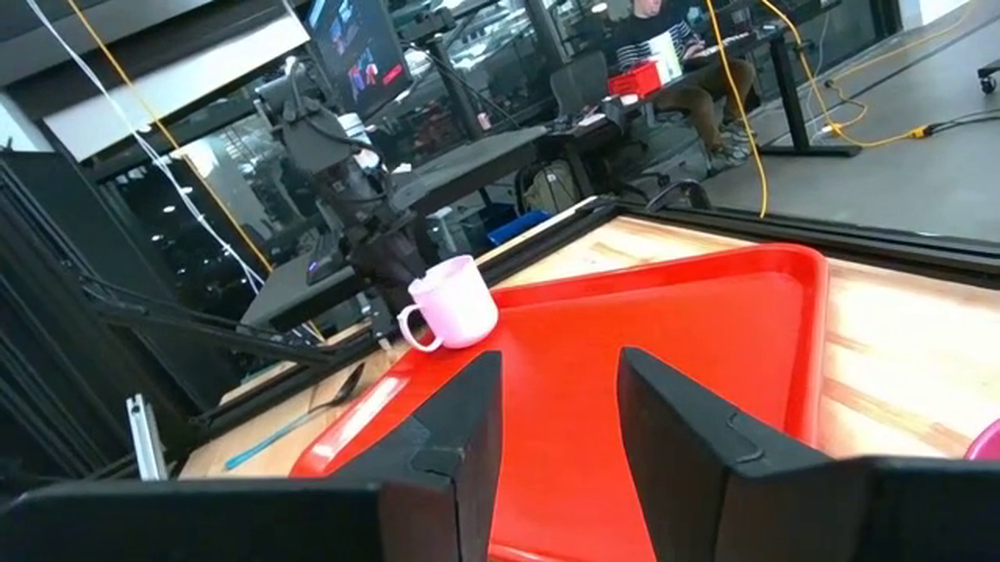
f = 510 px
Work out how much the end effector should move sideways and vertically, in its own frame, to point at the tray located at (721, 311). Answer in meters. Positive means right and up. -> [0.177, -0.126]
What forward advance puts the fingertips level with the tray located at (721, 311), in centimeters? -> 31.6
